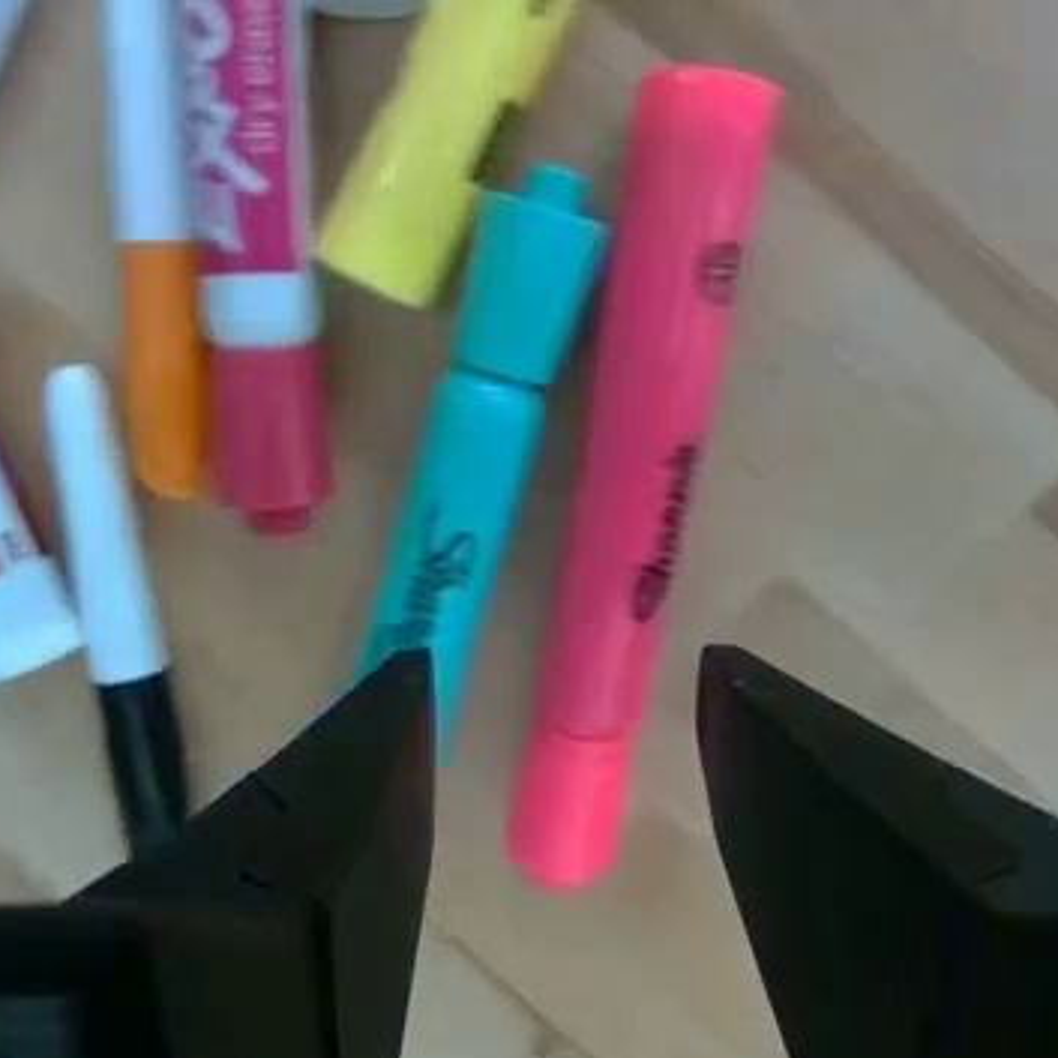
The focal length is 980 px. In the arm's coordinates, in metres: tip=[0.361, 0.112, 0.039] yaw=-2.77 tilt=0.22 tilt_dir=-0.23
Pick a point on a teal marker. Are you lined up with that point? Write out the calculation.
Teal marker: at (475, 493)
Where the gripper would land: (605, 612)
Error right in the picture ≈ -0.020 m
Error up in the picture ≈ 0.015 m
Picture right, in the arm's axes = (cos(yaw), sin(yaw)) = (cos(-2.77), sin(-2.77)) = (-0.932, -0.363)
Picture up, in the arm's axes = (-sin(yaw), cos(yaw)) = (0.363, -0.932)
Move = error right × picture right + error up × picture up = -0.020 × (-0.932, -0.363) + 0.015 × (0.363, -0.932) = (0.024, -0.007) m
Goal = tip + move = (0.361, 0.112) + (0.024, -0.007) = (0.385, 0.105) m
Length of the move = √(0.024² + (-0.007)²) = 0.025 m
Lined up (within 0.02 m)? 0.025 ≥ 0.02, so no
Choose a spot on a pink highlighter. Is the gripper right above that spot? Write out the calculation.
Pink highlighter: at (633, 478)
Where the gripper would land: (605, 612)
Error right in the picture ≈ 0.003 m
Error up in the picture ≈ 0.019 m
Picture right, in the arm's axes = (cos(yaw), sin(yaw)) = (cos(-2.77), sin(-2.77)) = (-0.932, -0.363)
Picture up, in the arm's axes = (-sin(yaw), cos(yaw)) = (0.363, -0.932)
Move = error right × picture right + error up × picture up = 0.003 × (-0.932, -0.363) + 0.019 × (0.363, -0.932) = (0.004, -0.019) m
Goal = tip + move = (0.361, 0.112) + (0.004, -0.019) = (0.365, 0.093) m
Length of the move = √(0.004² + (-0.019)²) = 0.019 m
Lined up (within 0.02 m)? 0.019 < 0.02, so yes
